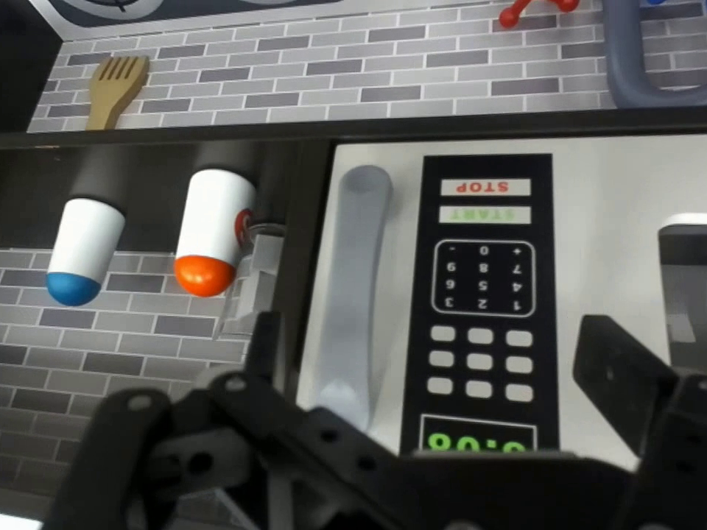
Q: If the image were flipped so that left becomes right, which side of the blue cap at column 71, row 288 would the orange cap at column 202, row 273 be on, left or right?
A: left
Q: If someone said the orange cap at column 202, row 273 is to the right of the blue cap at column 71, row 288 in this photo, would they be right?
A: yes
